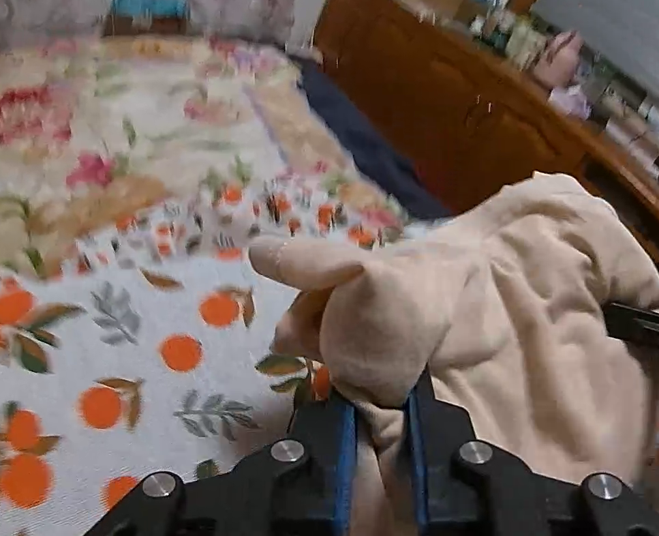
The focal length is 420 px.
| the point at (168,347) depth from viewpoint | 0.197 meters |
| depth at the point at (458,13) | 1.344 meters |
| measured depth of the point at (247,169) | 0.752 meters |
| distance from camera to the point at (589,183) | 1.049 meters |
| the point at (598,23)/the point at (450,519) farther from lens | the point at (598,23) |
